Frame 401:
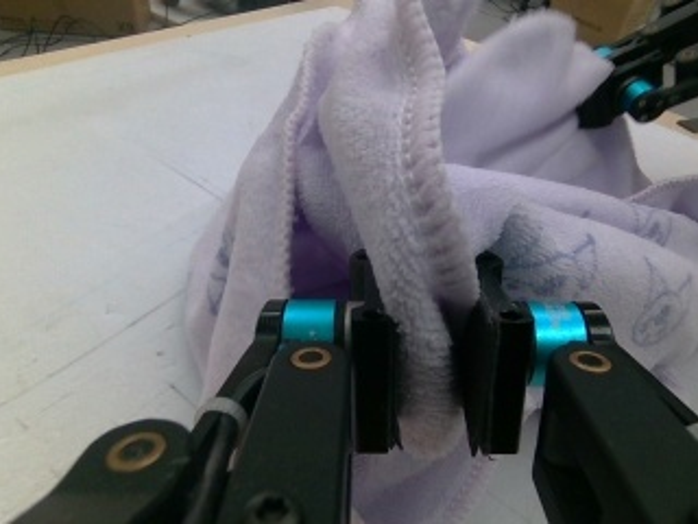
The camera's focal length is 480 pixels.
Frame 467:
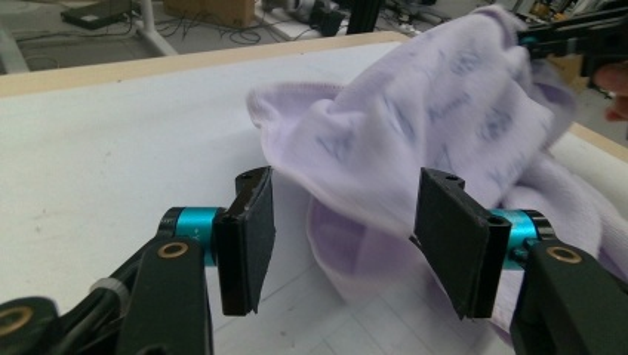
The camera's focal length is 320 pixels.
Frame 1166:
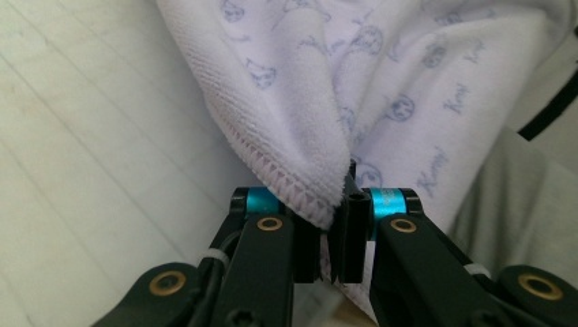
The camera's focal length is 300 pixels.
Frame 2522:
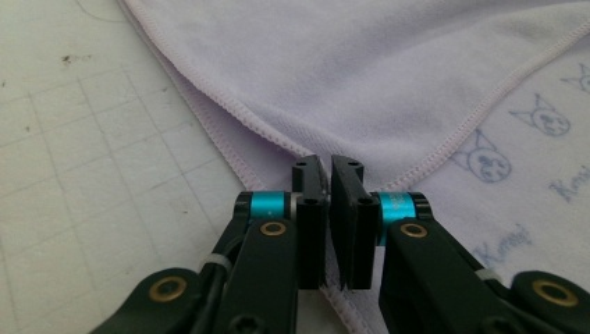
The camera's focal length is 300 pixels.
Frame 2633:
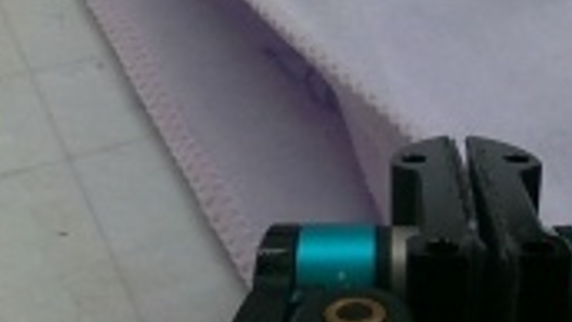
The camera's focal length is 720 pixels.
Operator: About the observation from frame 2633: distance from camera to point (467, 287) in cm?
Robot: 7.8 cm.
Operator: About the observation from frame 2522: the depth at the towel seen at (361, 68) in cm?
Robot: 15.9 cm.
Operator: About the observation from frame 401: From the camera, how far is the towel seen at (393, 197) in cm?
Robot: 8.8 cm.
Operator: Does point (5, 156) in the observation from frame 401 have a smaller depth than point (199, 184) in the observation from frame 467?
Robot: No.
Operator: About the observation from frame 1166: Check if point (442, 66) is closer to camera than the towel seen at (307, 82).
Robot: No.
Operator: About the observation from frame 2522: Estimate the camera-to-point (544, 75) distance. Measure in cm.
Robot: 18.0 cm.
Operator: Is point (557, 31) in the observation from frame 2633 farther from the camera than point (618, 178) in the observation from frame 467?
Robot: No.
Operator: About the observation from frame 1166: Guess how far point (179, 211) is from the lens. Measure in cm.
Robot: 10.9 cm.
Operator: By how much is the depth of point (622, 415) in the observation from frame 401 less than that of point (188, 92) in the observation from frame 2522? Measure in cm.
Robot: 8.3 cm.
